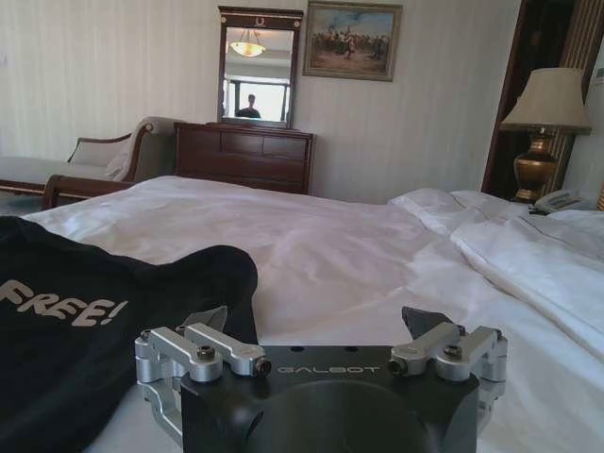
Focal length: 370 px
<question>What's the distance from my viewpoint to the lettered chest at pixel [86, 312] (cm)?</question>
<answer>49.1 centimeters.</answer>
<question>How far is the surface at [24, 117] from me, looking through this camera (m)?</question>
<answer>The depth is 3.648 meters.</answer>
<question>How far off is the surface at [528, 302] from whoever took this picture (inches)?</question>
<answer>Somewhere near 23.2 inches.</answer>
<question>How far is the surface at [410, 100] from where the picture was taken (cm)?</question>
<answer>It's 321.6 centimeters away.</answer>
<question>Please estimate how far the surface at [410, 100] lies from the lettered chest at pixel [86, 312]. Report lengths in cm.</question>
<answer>approx 325.1 centimeters</answer>
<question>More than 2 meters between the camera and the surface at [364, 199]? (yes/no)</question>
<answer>Yes.</answer>
